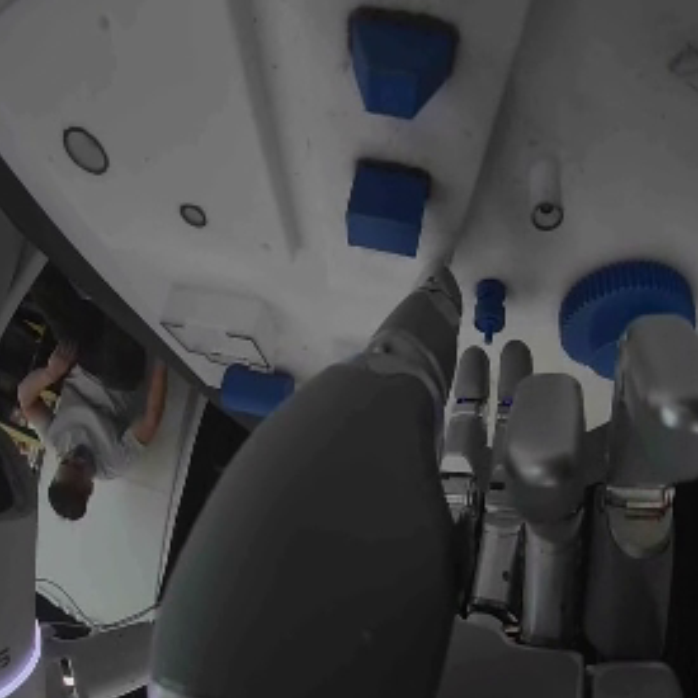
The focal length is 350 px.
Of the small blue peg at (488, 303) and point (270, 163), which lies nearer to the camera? Point (270, 163).
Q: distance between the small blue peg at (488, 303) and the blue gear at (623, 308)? 0.056 metres.
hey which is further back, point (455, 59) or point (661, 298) Point (661, 298).
